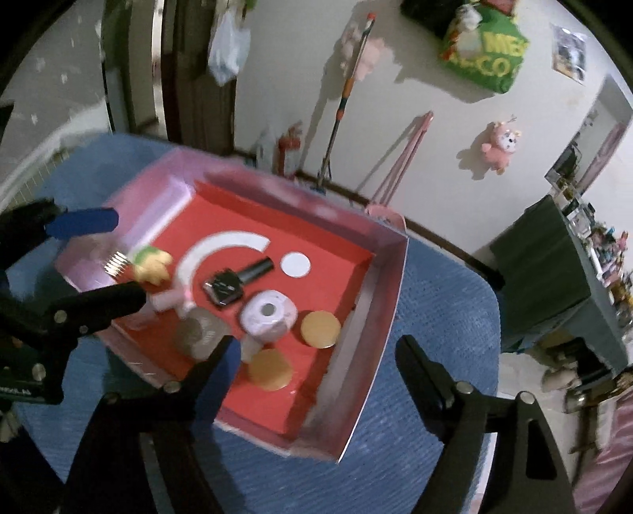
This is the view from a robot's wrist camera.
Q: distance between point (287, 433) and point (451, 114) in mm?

Around 1260 millimetres.

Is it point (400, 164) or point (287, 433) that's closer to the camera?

Closer: point (287, 433)

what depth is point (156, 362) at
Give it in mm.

It's 187 millimetres away.

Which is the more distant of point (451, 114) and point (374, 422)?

I think point (451, 114).

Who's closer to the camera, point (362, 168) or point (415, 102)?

It's point (415, 102).

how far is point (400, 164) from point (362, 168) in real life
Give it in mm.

Looks like 222 millimetres.

